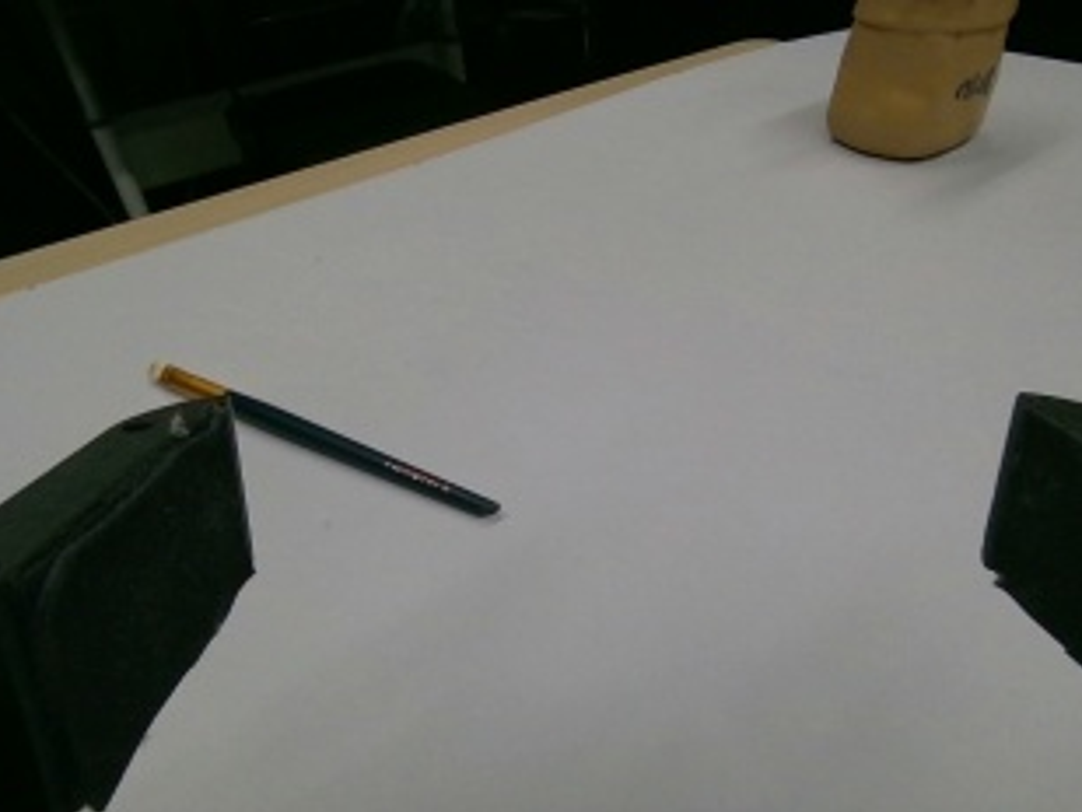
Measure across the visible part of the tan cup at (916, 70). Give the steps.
Actual size ≈ 7.4 cm
Edges: (846, 53), (992, 90)
Size in the image = sqrt((992 - 846)^2 + (90 - 53)^2) = 151 px
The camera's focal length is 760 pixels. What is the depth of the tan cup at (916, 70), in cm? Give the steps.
Distance from the camera = focal length * actual size / size in the image = 760 * 7.4 / 151 = 37.2 cm
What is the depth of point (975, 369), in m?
0.252
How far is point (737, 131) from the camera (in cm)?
43.5
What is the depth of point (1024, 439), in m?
0.072
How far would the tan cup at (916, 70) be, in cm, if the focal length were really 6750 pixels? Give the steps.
Distance from the camera = focal length * actual size / size in the image = 6750 * 7.4 / 151 = 330.8 cm
